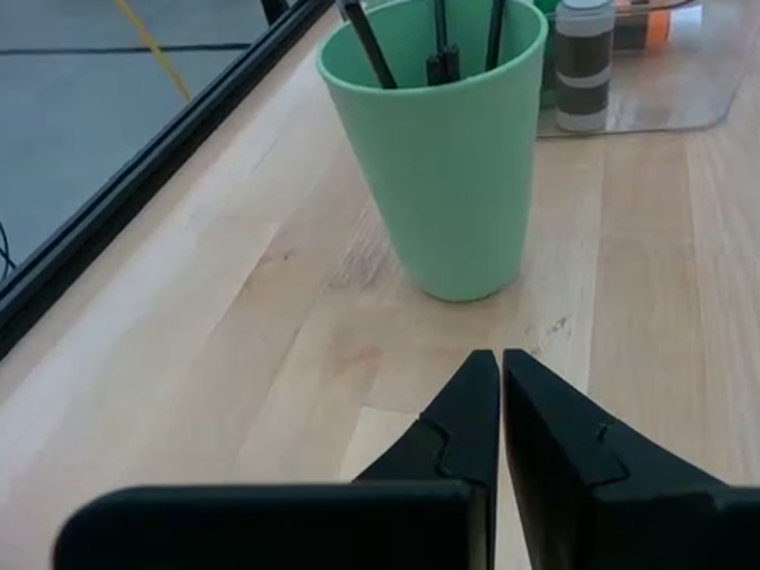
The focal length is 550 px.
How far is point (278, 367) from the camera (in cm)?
26.6
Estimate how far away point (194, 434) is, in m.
0.246
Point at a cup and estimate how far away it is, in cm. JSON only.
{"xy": [438, 142], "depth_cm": 19.6}
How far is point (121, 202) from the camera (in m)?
0.367
